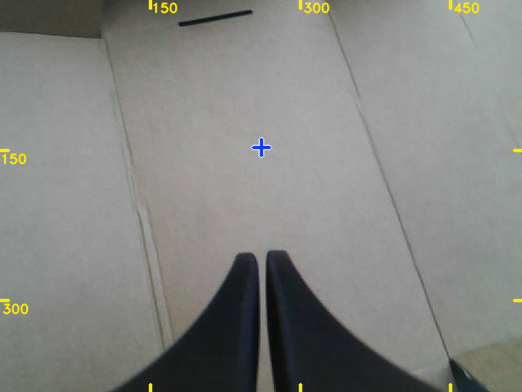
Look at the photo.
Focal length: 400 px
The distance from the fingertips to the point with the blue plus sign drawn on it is 20.2 cm.
